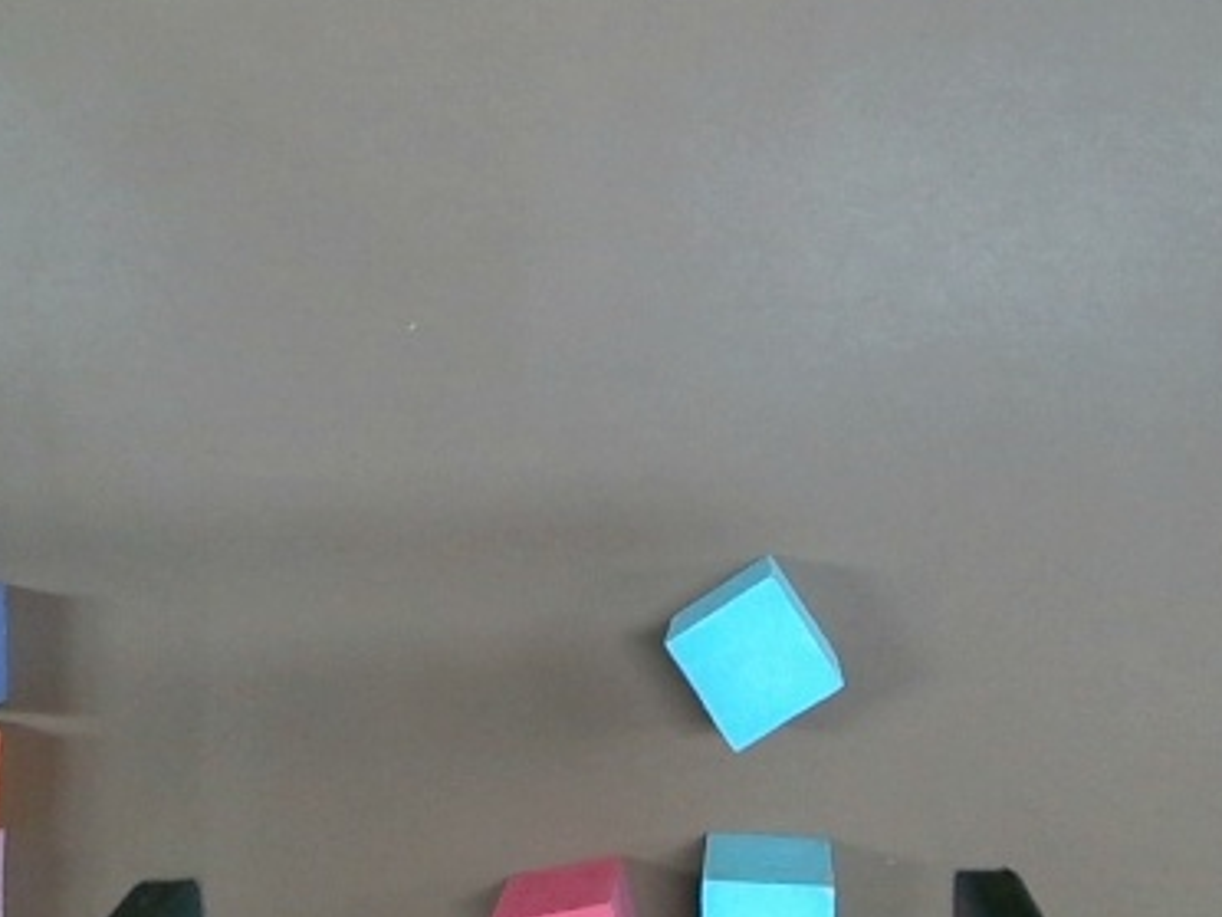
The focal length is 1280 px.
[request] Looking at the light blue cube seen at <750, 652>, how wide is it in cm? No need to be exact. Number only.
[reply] 6
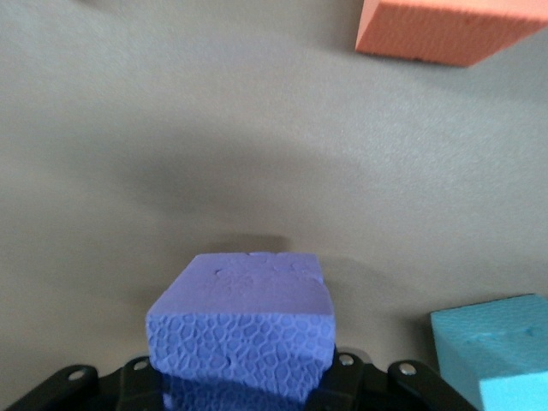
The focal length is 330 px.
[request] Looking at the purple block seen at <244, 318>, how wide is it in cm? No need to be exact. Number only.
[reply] 6
